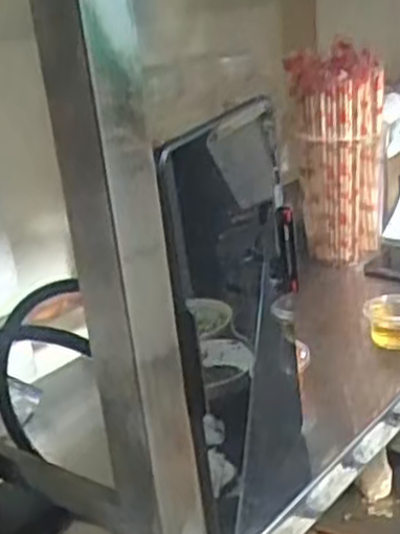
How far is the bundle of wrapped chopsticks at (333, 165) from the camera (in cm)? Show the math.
Opposite edges: (334, 42), (362, 261)
Actual size ≈ 24.2 cm
Size in pixels = sqrt((362 - 334)^2 + (261 - 42)^2) = 221 px
Focal length ≈ 810 px
Depth = focal length * actual size / size in pixels = 810 * 24.2 / 221 = 88.7 cm
